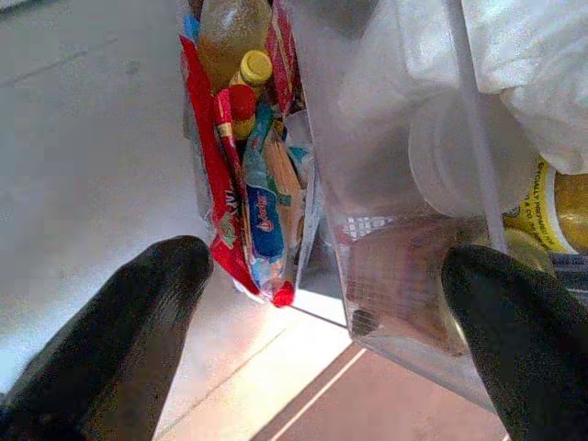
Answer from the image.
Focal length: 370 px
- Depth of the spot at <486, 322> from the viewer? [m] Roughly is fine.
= 0.08
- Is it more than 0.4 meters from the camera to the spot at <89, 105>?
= Yes
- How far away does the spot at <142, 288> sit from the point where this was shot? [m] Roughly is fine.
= 0.07
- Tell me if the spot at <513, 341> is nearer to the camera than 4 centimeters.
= No
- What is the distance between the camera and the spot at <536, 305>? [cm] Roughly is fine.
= 7
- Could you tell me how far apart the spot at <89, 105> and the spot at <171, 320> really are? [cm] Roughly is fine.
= 68
